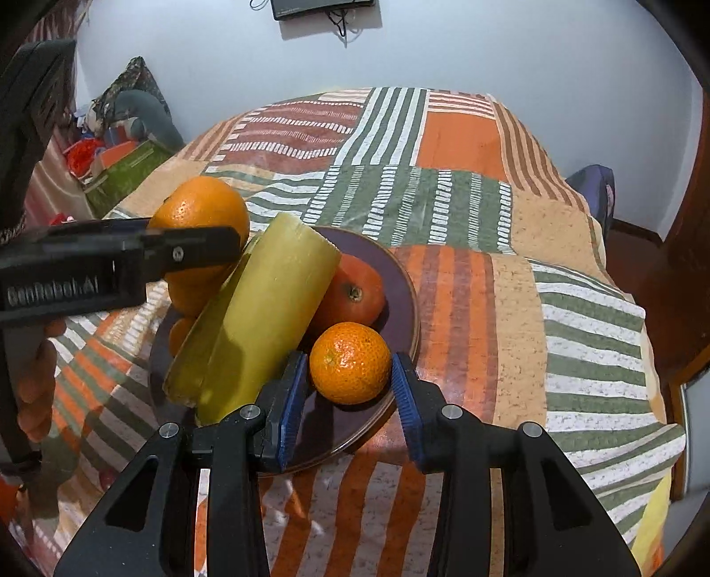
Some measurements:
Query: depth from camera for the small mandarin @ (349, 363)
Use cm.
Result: Approx. 10.9cm
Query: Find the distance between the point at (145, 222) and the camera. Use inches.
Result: Approx. 5.1in
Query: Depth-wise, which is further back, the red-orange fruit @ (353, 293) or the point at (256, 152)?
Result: The point at (256, 152)
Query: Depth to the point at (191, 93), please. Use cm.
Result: Approx. 94.4cm
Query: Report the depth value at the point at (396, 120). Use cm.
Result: Approx. 35.2cm
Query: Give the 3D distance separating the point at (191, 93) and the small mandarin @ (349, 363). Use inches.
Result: Approx. 61.4in
